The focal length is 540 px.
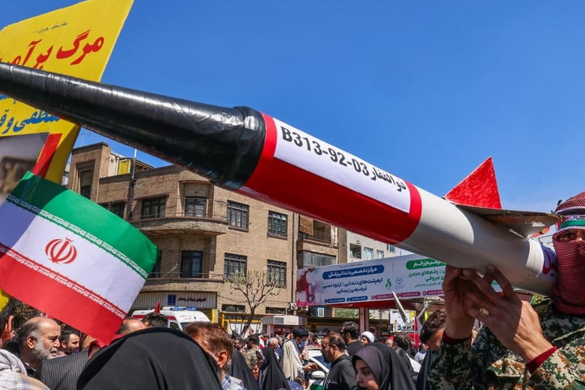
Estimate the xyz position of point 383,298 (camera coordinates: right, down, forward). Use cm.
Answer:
(410, 469, 2388)

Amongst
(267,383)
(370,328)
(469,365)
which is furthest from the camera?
(370,328)

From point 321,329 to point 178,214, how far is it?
1316 cm

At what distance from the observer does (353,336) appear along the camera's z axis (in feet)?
31.7

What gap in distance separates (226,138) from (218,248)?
3706 centimetres

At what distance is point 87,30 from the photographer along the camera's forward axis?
1624 millimetres

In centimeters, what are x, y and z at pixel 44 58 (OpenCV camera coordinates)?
(-77, -42, 171)

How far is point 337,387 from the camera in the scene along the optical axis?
5.83 m

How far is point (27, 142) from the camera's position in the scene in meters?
1.54

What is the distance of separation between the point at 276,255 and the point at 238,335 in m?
19.0

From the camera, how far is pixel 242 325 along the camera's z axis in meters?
28.0

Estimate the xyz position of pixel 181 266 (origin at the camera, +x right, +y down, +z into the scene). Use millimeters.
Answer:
(-7955, 5178, 37910)

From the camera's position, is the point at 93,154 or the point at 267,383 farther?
the point at 93,154

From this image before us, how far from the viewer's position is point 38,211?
4.56 ft

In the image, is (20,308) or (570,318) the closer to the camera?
(570,318)

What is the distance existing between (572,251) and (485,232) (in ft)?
1.22

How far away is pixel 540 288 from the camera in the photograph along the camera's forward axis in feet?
6.88

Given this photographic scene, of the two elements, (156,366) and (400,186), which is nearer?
(156,366)

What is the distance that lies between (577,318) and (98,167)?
42.2m

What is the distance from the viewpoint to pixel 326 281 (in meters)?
26.5

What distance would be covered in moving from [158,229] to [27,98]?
37651 millimetres

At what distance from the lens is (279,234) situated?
41788 mm

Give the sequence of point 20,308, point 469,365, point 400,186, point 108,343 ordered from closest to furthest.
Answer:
point 108,343 → point 400,186 → point 469,365 → point 20,308
